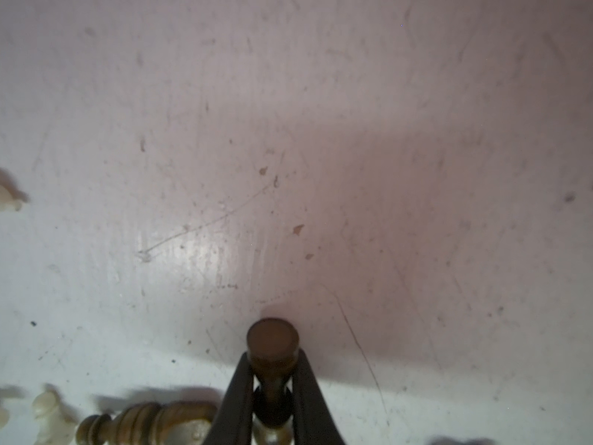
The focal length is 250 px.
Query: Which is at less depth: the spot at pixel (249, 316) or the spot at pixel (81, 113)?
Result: spot at pixel (81, 113)
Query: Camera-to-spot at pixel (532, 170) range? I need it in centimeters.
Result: 7.6
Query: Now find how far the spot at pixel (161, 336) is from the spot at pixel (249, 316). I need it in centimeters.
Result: 3.8
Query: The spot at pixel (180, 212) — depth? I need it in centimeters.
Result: 8.0
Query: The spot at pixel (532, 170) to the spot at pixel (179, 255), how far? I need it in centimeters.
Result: 11.1
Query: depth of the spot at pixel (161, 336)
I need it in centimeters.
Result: 9.7
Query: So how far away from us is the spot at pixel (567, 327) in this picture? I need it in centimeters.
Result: 9.1
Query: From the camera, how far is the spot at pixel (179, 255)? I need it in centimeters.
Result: 8.5
